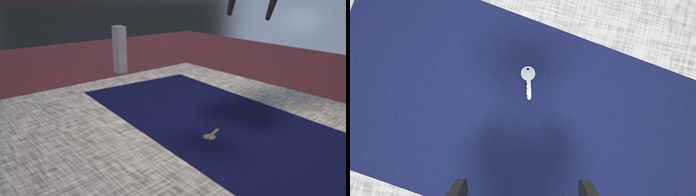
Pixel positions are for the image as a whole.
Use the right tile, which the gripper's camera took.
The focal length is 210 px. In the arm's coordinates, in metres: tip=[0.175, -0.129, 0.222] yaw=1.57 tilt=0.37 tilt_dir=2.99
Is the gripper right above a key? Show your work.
Key: at (528, 78)
Spot straight below the gripper: (518, 135)
Gap right in the image ≈ 0.015 m
Gap up in the image ≈ 0.083 m
Image right, in the arm's axes = (cos(yaw), sin(yaw)) = (cos(1.57), sin(1.57)) = (0.001, 1.000)
Image up, in the arm's axes = (-sin(yaw), cos(yaw)) = (-1.000, 0.001)
Move = gap right * image right + gap up * image up = 0.015 * (0.001, 1.000) + 0.083 * (-1.000, 0.001) = (-0.083, 0.015) m
Goal = tip + move = (0.175, -0.129) + (-0.083, 0.015) = (0.092, -0.114) m
Length of the move = sqrt((-0.083)^2 + 0.015^2) = 0.084 m
Lined up (within 0.02 m)? 0.084 >= 0.02, so no
